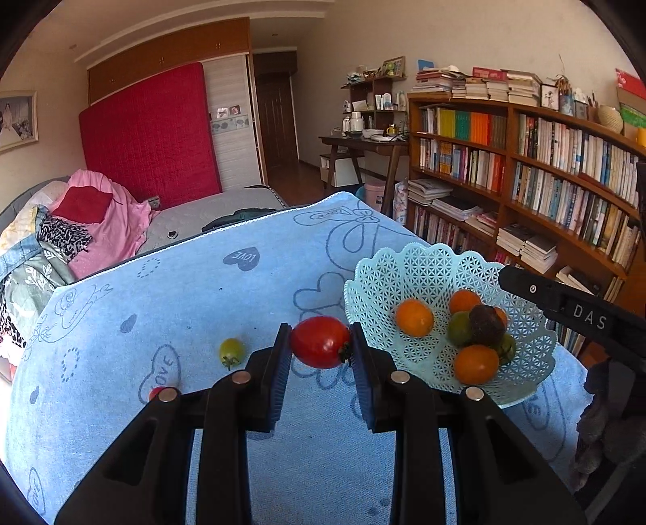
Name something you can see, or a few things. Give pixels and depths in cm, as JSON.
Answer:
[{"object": "small green tomato", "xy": [231, 350], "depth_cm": 22.1}, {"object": "pale lattice basket", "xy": [404, 267], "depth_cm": 28.2}, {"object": "red tomato", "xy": [321, 342], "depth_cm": 10.7}, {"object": "blue cloth", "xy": [202, 291], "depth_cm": 33.2}]

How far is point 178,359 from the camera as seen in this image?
0.234 meters

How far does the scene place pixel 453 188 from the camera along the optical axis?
155.5 cm

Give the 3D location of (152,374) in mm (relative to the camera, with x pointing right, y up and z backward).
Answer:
(-189, -121, -212)

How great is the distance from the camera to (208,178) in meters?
2.626

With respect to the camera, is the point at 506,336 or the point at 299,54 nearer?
the point at 506,336

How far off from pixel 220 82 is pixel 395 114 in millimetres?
2203

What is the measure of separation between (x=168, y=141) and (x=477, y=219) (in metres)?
3.098

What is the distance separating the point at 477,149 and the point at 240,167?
9.194ft

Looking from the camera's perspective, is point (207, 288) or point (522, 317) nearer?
point (522, 317)

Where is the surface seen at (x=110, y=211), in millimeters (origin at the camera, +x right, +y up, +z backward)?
(-1435, 378, -1219)

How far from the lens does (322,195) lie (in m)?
2.999

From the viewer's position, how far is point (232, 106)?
260.6 centimetres

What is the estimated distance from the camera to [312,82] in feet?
11.029

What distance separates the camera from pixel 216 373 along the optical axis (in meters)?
0.221

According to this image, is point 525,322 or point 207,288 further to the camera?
point 207,288

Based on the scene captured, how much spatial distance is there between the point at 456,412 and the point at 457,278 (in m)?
0.248

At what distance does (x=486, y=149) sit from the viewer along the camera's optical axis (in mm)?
1026
